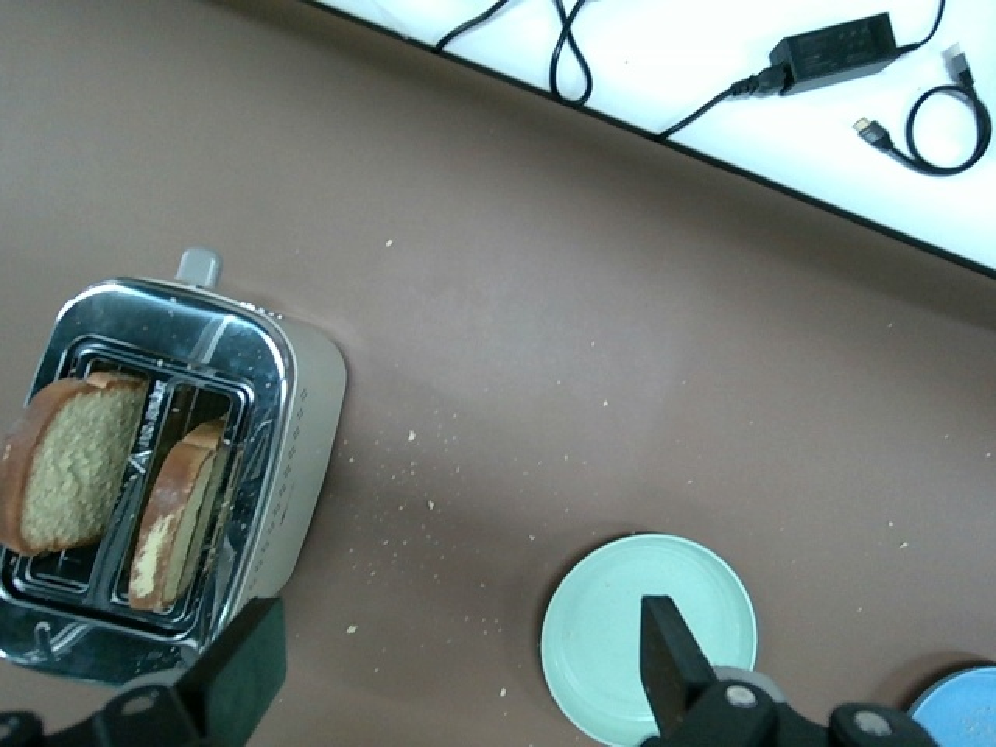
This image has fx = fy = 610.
Query: If the robot's leftward approach in the camera view was meant to end in line with the toaster, which error did it make, overshot or stopped short?
Result: Stopped short
Query: Which direction in the picture, left or right, would the toaster travel if it were pushed directly toward the gripper?
Result: Right
